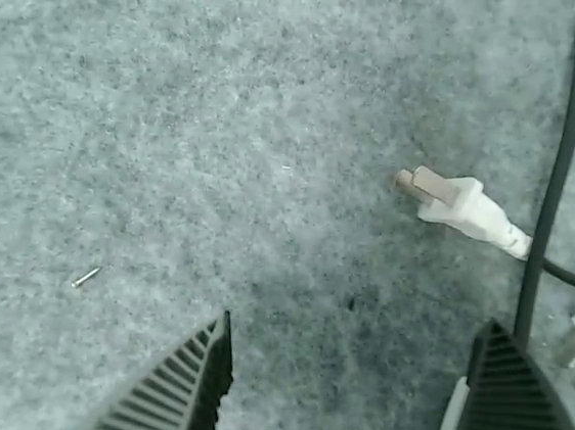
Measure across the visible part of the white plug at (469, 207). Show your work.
Physical size ≈ 4.1 cm
Edge pixels: (395, 177), (517, 227)
Size in pixels = √((517 - 395)² + (227 - 177)²) = 132 px
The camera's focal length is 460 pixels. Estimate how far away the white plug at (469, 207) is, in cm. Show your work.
Distance = focal length · physical size / size in pixels = 460 · 4.1 / 132 = 14.3 cm
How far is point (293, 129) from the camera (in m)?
0.158
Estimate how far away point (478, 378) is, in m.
0.099
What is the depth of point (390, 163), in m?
0.160
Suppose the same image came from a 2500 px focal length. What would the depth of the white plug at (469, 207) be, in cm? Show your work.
Distance = focal length · physical size / size in pixels = 2500 · 4.1 / 132 = 77.7 cm
